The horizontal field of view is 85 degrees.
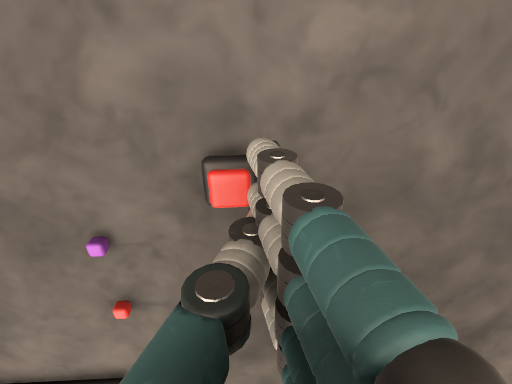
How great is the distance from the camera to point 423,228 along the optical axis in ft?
0.710

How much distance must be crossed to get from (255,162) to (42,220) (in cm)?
17.6

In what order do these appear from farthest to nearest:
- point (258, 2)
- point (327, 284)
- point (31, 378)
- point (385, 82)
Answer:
point (31, 378) > point (385, 82) > point (258, 2) > point (327, 284)

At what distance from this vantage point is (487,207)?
0.209m

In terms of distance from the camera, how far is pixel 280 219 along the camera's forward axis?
8.9cm

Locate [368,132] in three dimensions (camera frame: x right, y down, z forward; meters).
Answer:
(0.071, -0.038, 0.176)

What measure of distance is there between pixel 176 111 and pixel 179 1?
55mm

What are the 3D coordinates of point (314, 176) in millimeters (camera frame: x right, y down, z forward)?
(40, -11, 190)

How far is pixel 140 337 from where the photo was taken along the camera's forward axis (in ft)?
0.882

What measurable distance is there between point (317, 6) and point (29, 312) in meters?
0.322

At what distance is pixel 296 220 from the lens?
2.97 inches

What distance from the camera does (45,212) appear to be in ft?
0.643

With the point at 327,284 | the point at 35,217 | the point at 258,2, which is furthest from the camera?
the point at 35,217

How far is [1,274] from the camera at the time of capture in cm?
22.3

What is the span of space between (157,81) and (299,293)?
137 mm

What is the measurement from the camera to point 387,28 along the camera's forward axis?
14.8cm

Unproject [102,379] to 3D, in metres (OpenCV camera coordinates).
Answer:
(-0.163, 0.199, 0.296)

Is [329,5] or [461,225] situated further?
[461,225]

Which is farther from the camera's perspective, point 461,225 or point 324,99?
point 461,225

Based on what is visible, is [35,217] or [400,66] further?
[35,217]

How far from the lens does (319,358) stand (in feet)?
0.222

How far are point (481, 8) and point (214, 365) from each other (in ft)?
0.670
